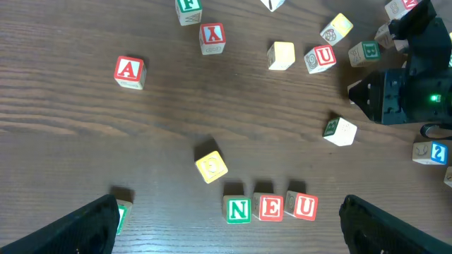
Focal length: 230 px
How much lateral travel brings the tool tip in line with the red-edged cube at (x=267, y=202)? I need it in m. Round it.
Right: 0.05 metres
whats the distance gripper tips -> the block at (x=431, y=152)
I need it in m. Round it.
Approximately 0.40 metres
How far left or right should I steer the arm to line up with the yellow cube at (x=210, y=166)? I need it in m. Round it.
Left: 0.02 metres
